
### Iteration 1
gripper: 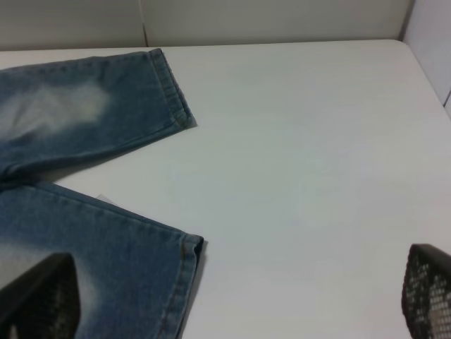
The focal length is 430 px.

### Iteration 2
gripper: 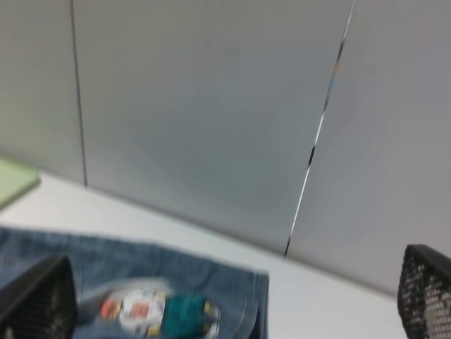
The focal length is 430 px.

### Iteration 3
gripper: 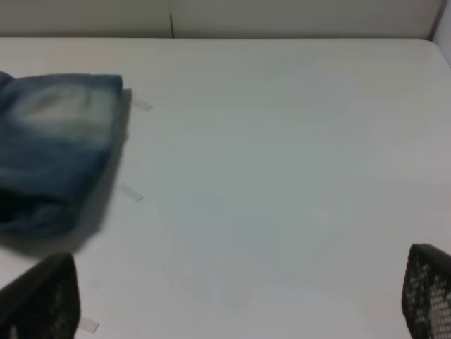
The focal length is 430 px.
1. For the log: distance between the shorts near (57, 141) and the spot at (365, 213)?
Roughly 0.335 m.
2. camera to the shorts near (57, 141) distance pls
Somewhere near 0.457 m.
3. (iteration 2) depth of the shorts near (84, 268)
The shorts near (84, 268) sits about 0.608 m away.
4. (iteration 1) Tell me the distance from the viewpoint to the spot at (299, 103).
Looks like 0.587 m.
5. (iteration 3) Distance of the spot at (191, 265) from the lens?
I'd say 0.414 m.
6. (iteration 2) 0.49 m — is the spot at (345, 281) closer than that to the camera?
No.
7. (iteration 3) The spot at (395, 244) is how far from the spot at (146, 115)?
I'd say 0.332 m.
